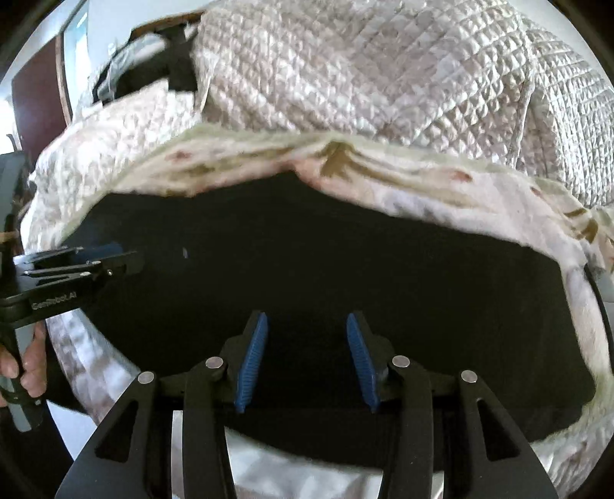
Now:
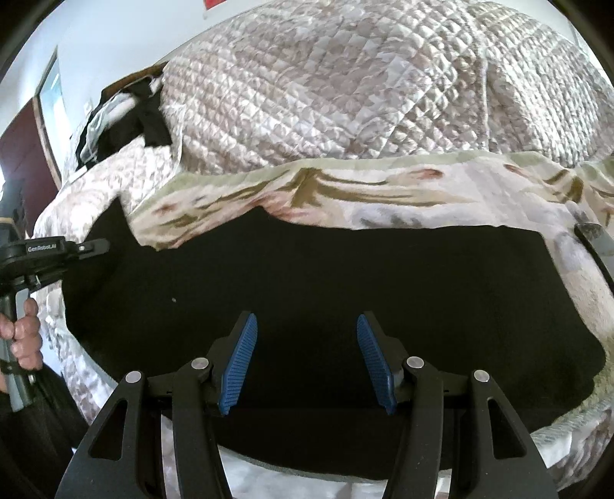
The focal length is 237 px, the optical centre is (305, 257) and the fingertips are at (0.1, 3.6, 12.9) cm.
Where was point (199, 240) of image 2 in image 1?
[216, 195]
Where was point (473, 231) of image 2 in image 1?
[499, 243]
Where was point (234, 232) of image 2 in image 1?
[259, 191]
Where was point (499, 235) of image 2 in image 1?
[521, 253]
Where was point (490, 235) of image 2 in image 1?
[513, 251]
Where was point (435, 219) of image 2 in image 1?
[463, 221]
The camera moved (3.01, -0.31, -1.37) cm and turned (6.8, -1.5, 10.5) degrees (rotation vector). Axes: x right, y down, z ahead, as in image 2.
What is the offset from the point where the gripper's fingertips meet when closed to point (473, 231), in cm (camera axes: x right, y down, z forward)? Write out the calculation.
In image 1: (499, 243)
Lens distortion: too large to triangulate
Depth: about 18.0 cm
Right of the camera: about 15.8 cm
Down from the camera: about -2.5 cm
From the fingertips = (right, down, depth) - fingertips = (15.8, -2.5, 18.0) - (0.1, 3.6, 12.9) = (15.7, -6.1, 5.1) cm
Is that point where the fingertips would close? no
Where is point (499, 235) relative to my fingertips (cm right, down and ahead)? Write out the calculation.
In image 1: (521, 253)
Lens distortion: too large to triangulate
Depth: about 16.6 cm
Right of the camera: about 18.3 cm
Down from the camera: about -2.0 cm
From the fingertips = (right, down, depth) - fingertips = (18.3, -2.0, 16.6) - (0.1, 3.6, 12.9) = (18.2, -5.6, 3.7) cm
Is that point where the fingertips would close? no
